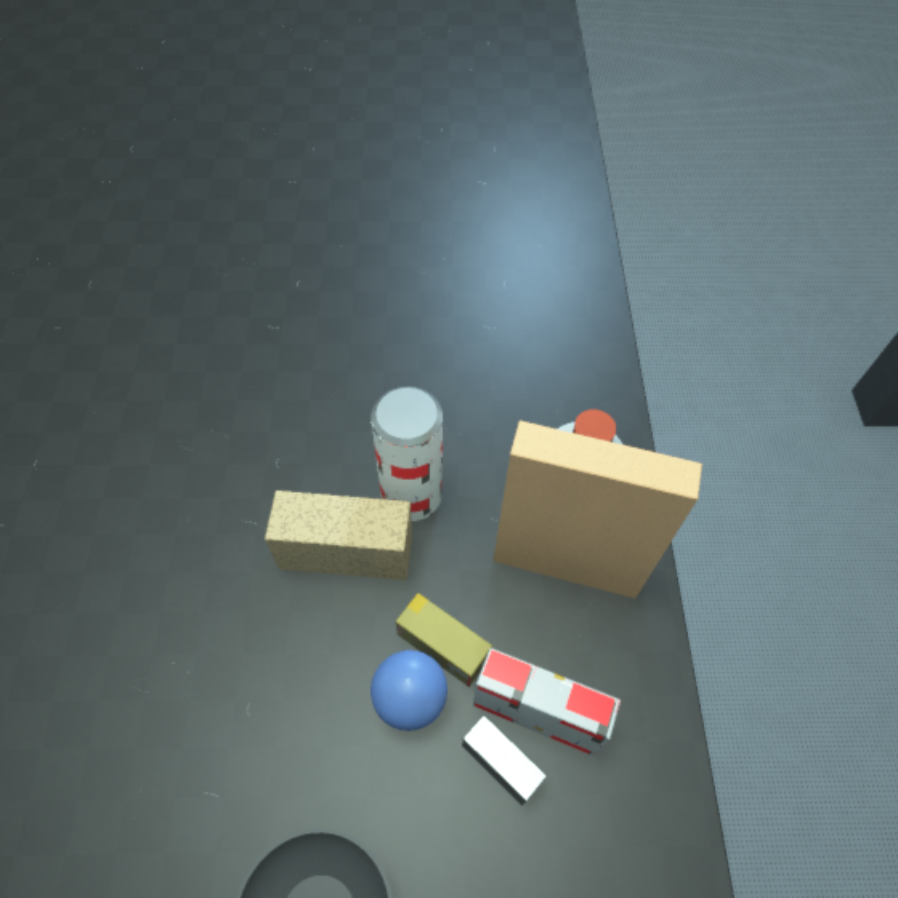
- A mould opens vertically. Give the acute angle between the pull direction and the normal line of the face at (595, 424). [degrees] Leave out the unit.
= 0
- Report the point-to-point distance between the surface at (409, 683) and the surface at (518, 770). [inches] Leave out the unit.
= 3.8
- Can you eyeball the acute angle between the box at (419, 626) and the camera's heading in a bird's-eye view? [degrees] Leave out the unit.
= 55
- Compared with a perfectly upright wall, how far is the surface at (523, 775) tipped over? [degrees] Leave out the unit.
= 90
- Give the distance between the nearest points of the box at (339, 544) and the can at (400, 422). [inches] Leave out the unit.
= 0.4
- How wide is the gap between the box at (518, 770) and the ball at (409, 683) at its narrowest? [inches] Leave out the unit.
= 0.9
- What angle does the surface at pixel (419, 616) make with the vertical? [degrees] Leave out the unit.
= 90
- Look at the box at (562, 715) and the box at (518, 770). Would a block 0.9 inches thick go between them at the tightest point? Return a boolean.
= false
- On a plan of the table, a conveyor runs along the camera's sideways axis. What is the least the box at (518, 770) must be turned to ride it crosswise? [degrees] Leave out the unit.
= 48
